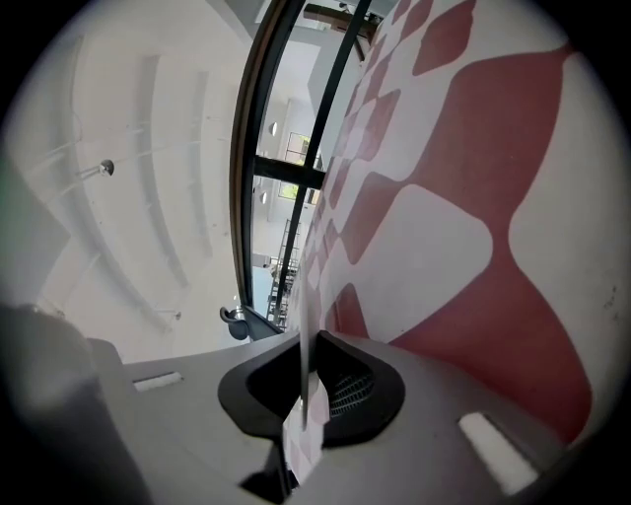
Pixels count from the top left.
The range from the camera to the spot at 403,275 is 0.078 m.
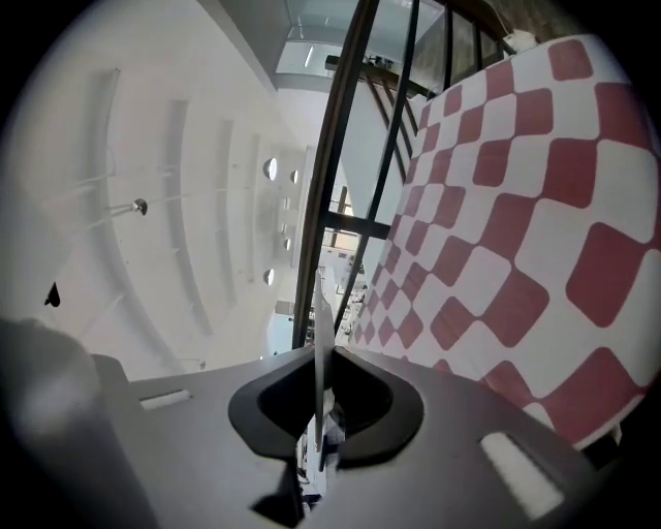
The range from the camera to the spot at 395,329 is 0.380 m.
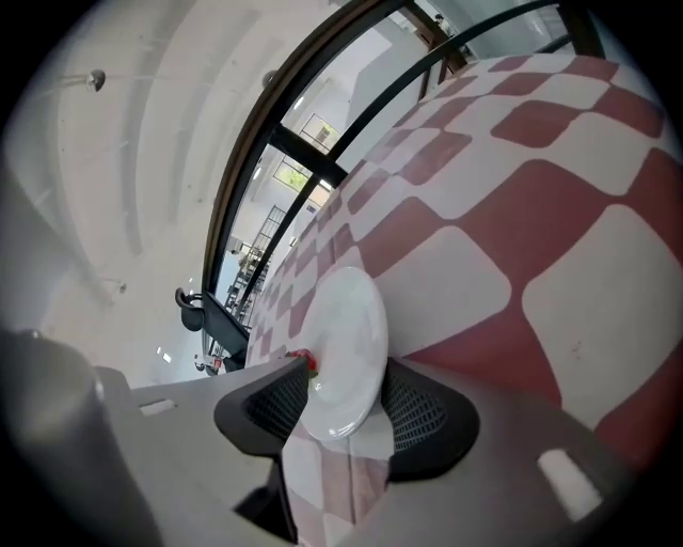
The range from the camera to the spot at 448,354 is 0.076 m.
